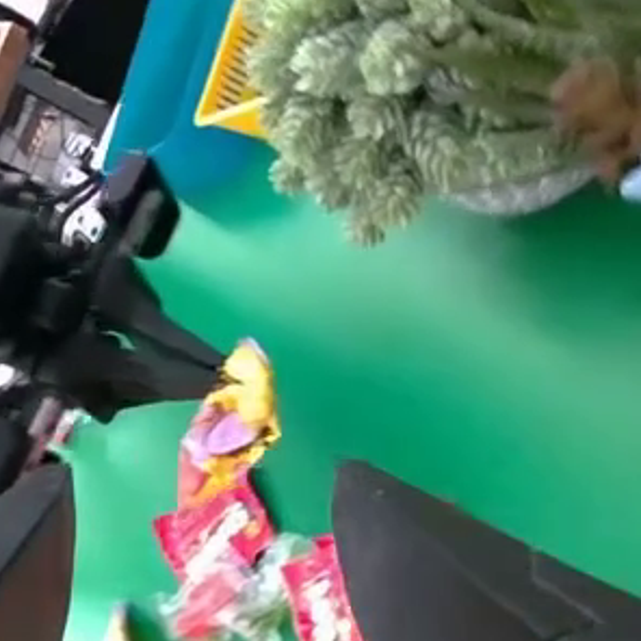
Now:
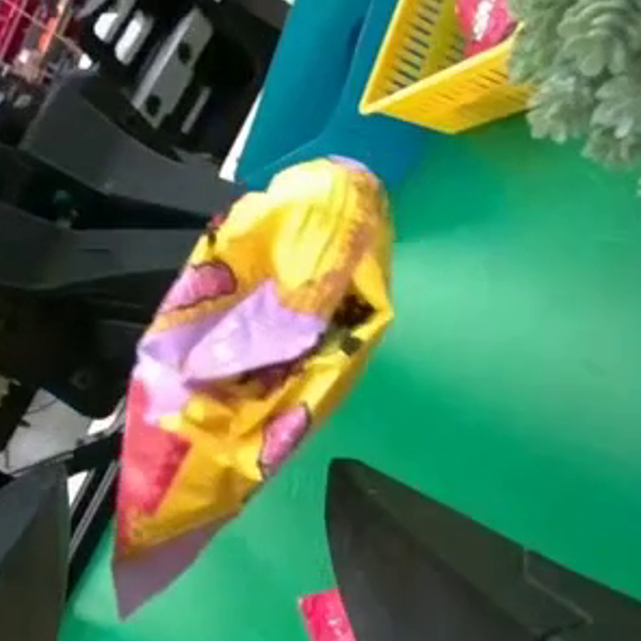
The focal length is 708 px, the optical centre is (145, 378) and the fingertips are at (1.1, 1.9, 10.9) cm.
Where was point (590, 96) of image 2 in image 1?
[299, 174]
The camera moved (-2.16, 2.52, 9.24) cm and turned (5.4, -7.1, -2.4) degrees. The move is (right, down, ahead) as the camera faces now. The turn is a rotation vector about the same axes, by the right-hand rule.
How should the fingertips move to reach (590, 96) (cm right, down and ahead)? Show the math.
Same point in image 1: (299, 174)
Lens distortion: small
Corrected for the turn = (299, 174) rotated by (-5.4, 7.1, 2.4) degrees = (397, 247)
Disparity in x = 397 - 590 = -193 px
Pixels from centre = 397 - 145 = 252 px
Depth = (focal length × move right - pixels from centre × move ahead) / disparity = (708 × (-2.16) - 252 × 9.24) / (-193) = (-1529.28 - 2328.48) / (-193) = -3857.76 / (-193) = 20.0 cm
Right of the camera ≈ 12.7 cm
Down from the camera ≈ -8.1 cm
Offset = (right, down, depth) - fingertips = (12.7, -8.1, 20.0) - (1.1, 1.9, 10.9) = (11.6, -10.0, 9.1) cm
Is that point where the fingertips would close? no
